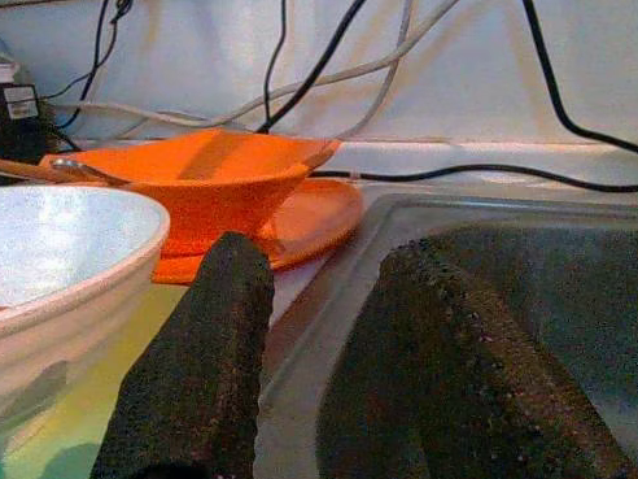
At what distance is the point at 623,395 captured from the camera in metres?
0.410

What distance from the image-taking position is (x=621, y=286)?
38.8 cm

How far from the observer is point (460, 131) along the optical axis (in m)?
0.478

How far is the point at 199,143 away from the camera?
425 mm

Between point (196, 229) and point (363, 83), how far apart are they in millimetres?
257

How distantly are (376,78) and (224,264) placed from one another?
419mm

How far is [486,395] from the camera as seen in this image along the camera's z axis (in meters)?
0.067

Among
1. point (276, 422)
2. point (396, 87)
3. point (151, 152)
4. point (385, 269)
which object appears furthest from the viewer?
point (396, 87)

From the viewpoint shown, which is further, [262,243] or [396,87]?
[396,87]

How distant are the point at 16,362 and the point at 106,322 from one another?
2.7cm

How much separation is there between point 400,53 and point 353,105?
0.091 metres

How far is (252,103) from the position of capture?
50.8 cm

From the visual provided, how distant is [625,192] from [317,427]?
36.9 centimetres

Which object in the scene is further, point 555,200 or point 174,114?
point 174,114

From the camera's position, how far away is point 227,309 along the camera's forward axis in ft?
0.249

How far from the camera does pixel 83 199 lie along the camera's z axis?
217mm

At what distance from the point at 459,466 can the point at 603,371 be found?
1.306 feet

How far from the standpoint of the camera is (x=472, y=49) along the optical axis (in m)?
0.444

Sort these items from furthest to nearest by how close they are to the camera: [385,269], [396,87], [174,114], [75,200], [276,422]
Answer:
[174,114], [396,87], [75,200], [276,422], [385,269]

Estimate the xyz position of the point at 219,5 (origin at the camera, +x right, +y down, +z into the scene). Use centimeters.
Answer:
(-9.9, -23.3, 50.4)

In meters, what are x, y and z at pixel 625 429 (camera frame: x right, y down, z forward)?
(0.235, 0.145, 0.412)

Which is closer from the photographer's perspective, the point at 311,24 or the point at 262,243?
the point at 262,243

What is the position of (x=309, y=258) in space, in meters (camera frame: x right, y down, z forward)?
(-0.006, 0.012, 0.321)
